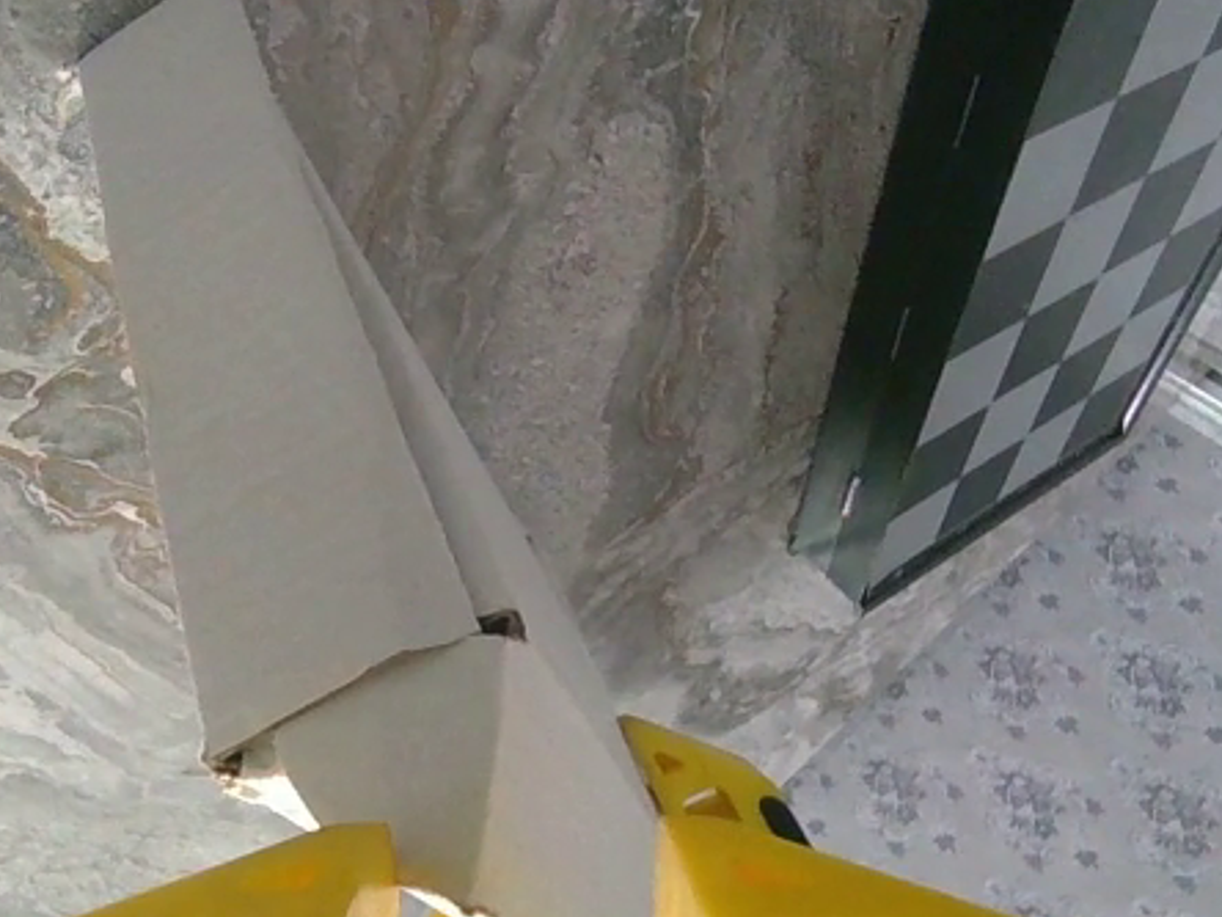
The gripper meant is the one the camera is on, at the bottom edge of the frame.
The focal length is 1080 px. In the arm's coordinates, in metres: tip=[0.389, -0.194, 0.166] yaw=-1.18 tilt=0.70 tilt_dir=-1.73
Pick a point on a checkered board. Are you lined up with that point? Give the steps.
Checkered board: pixel (1096, 166)
Going straight down, the gripper lands at: (328, 620)
Offset right in the picture ≈ 0.288 m
Offset up in the picture ≈ -0.076 m (as if seen from straight overhead; perspective puts the point's pixel above the landing spot)
Picture right, in the arm's axes = (cos(yaw), sin(yaw)) = (cos(-1.18), sin(-1.18)) = (0.381, -0.925)
Picture up, in the arm's axes = (-sin(yaw), cos(yaw)) = (0.925, 0.381)
Move = offset right × picture right + offset up × picture up = 0.288 × (0.381, -0.925) + (-0.076) × (0.925, 0.381) = (0.039, -0.295) m
Target = tip + move = (0.389, -0.194) + (0.039, -0.295) = (0.428, -0.489) m
Length of the move = √(0.039² + (-0.295)²) = 0.298 m
Lined up (within 0.02 m)? 0.298 ≥ 0.02, so no
